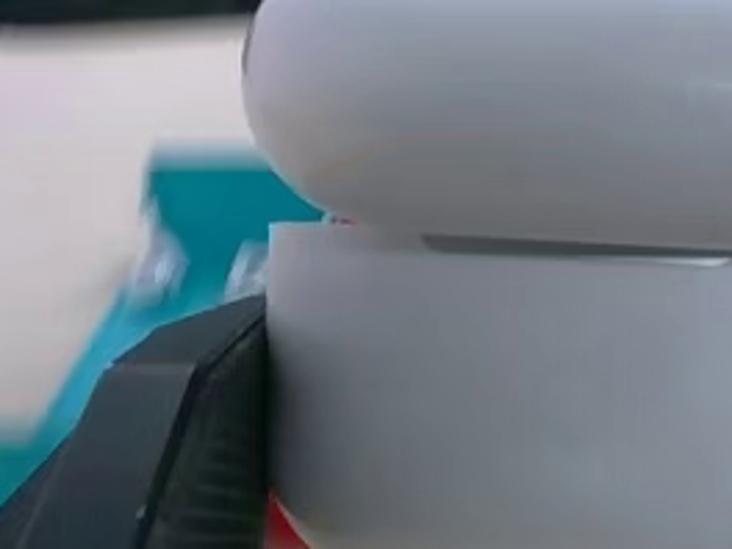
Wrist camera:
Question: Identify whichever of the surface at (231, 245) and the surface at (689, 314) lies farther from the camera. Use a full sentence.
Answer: As for the surface at (231, 245) and the surface at (689, 314), the farther away is the surface at (231, 245).

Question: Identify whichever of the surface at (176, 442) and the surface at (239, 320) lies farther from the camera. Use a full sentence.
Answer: As for the surface at (176, 442) and the surface at (239, 320), the farther away is the surface at (239, 320).

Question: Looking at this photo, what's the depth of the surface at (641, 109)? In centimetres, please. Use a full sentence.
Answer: Along the camera's viewing axis, the surface at (641, 109) is 7.7 cm out.

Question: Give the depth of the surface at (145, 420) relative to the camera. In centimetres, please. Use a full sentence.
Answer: The depth at the surface at (145, 420) is 7.6 cm.

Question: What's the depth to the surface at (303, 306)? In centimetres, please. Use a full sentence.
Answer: The surface at (303, 306) lies at roughly 9.0 cm from the camera.

